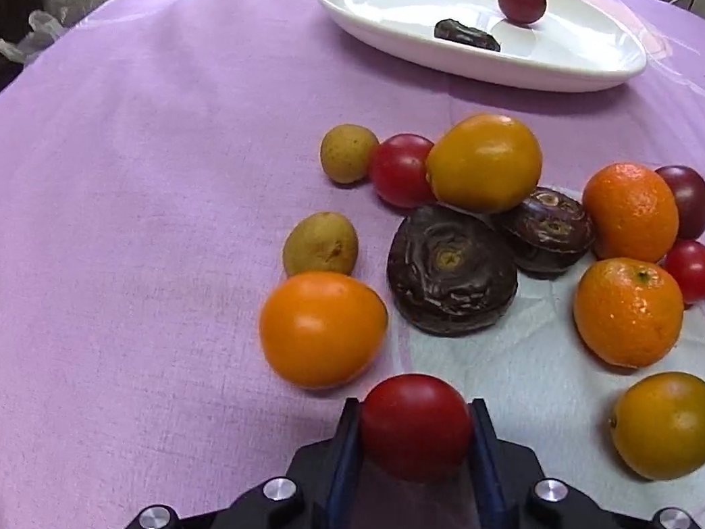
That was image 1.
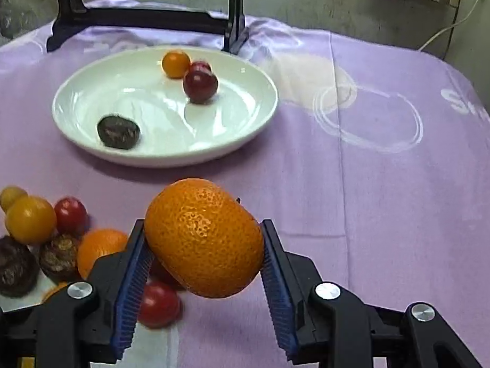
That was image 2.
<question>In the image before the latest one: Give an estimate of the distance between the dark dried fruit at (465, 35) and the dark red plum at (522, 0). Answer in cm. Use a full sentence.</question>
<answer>The estimated distance from the dark red plum at (522, 0) to the dark dried fruit at (465, 35) is 11.8 centimeters.</answer>
